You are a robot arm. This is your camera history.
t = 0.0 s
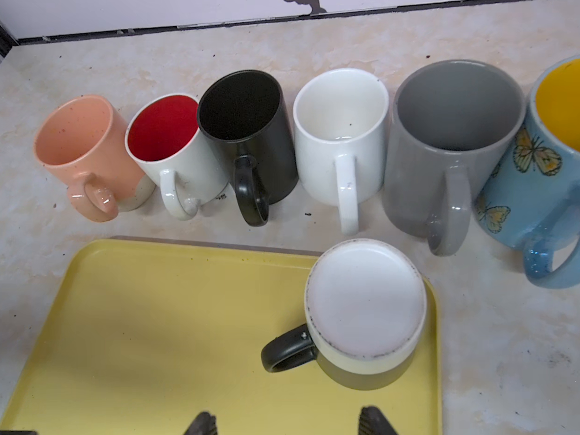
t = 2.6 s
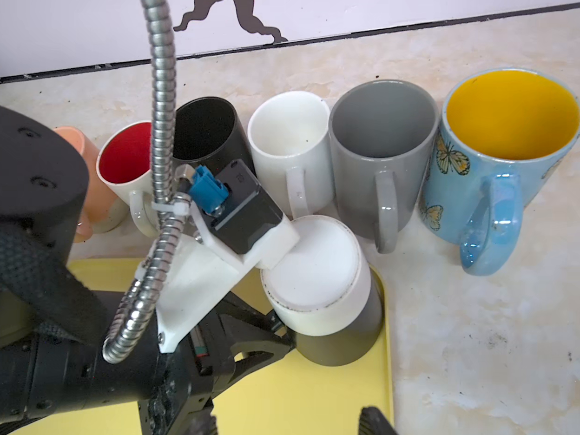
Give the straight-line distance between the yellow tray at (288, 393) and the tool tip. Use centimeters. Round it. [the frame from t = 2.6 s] That's about 19 centimetres.
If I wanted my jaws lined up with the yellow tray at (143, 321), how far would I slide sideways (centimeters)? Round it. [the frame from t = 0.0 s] 14 centimetres left, approximately.
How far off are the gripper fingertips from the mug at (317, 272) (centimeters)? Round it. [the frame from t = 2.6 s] 12 centimetres.
